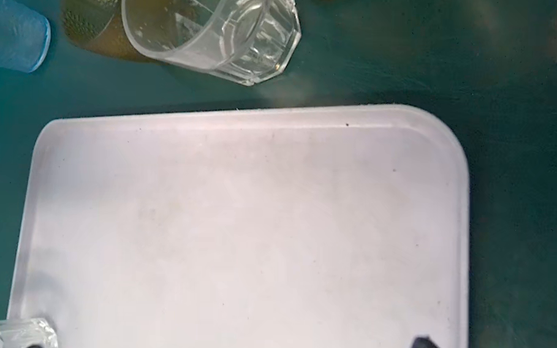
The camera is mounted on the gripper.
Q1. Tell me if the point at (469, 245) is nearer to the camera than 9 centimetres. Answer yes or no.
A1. No.

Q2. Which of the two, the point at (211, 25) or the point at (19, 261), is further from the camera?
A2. The point at (19, 261).

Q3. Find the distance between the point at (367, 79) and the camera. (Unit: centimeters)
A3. Approx. 24.8 centimetres.

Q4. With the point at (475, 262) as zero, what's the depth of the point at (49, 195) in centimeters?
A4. Approx. 16.8 centimetres.

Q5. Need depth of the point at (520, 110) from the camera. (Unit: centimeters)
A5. Approx. 21.1 centimetres.

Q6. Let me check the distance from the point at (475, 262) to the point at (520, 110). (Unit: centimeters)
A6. Approx. 6.9 centimetres.

